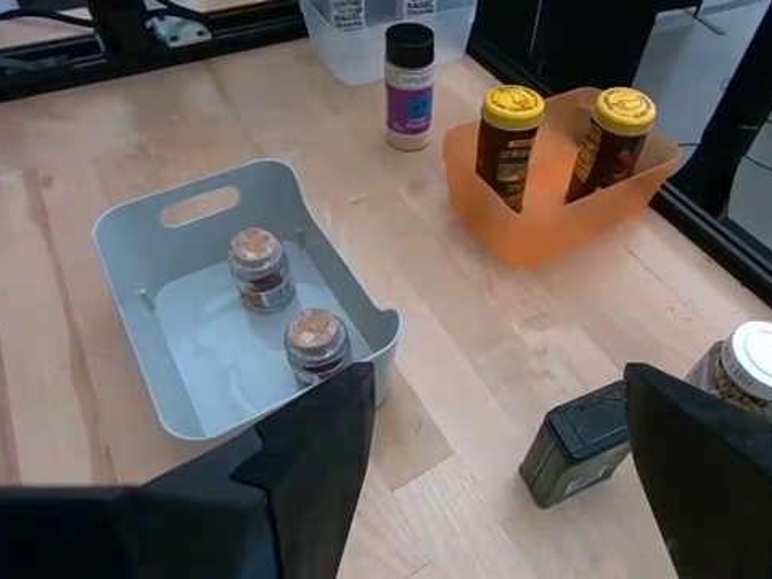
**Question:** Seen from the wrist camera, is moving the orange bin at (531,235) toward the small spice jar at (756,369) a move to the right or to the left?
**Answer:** right

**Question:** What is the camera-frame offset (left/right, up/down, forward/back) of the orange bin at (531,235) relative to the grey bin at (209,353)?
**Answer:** right 0.236 m, then up 0.088 m, then forward 0.035 m

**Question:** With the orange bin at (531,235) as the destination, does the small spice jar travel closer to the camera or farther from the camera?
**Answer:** farther

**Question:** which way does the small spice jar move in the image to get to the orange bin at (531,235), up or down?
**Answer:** up

